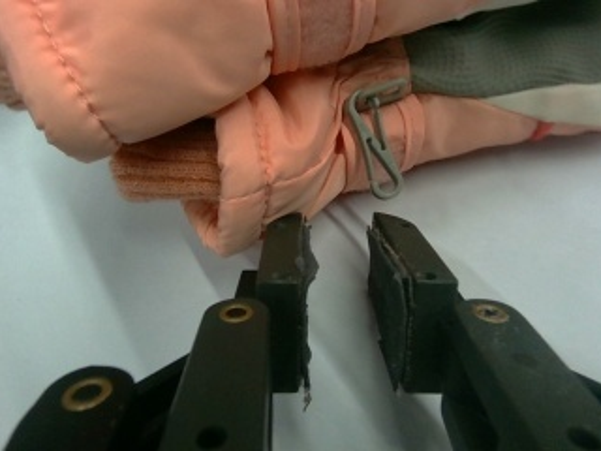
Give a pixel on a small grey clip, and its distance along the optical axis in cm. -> x=376, y=141, 12cm
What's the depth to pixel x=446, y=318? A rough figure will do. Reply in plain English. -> Roughly 7cm from the viewpoint.
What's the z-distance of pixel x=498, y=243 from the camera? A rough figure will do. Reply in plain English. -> Around 13cm.
